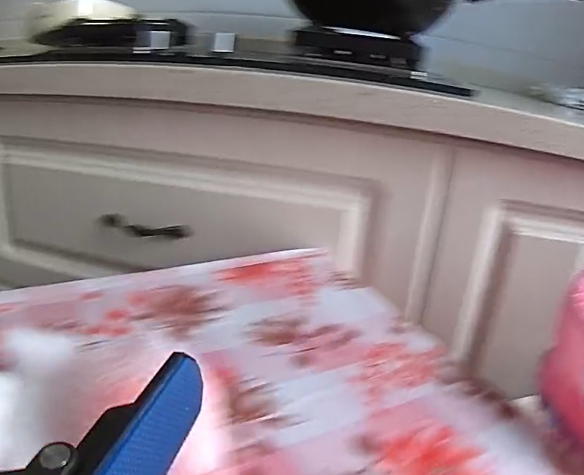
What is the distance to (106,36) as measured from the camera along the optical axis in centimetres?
72.4

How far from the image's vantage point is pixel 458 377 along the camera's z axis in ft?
1.145

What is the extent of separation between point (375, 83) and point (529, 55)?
0.644m

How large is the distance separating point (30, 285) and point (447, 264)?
0.650 metres

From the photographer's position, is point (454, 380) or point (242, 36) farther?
point (242, 36)

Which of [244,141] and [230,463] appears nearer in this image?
[230,463]

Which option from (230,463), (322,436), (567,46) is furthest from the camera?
(567,46)

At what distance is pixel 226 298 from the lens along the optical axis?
0.445 meters

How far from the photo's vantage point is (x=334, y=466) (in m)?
0.267

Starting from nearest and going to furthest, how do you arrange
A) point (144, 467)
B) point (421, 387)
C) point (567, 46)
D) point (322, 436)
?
point (144, 467)
point (322, 436)
point (421, 387)
point (567, 46)

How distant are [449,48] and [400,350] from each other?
31.55 inches

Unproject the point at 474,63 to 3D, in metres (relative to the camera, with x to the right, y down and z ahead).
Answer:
(0.394, -0.392, 0.941)

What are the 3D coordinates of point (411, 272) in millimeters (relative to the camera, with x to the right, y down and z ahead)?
(143, 42, 554)

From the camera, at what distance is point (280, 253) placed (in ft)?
1.782

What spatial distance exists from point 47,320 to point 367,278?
14.58 inches

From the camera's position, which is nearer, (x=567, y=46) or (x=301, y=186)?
(x=301, y=186)

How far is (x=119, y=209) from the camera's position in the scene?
60.8 cm

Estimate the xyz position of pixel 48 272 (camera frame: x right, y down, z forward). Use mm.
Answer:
(-393, 57, 675)

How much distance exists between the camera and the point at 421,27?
0.663 meters

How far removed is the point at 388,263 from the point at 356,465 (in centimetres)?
32.0

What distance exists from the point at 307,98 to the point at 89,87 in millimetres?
278

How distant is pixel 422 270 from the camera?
55.1 cm

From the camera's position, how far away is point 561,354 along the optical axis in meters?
0.333
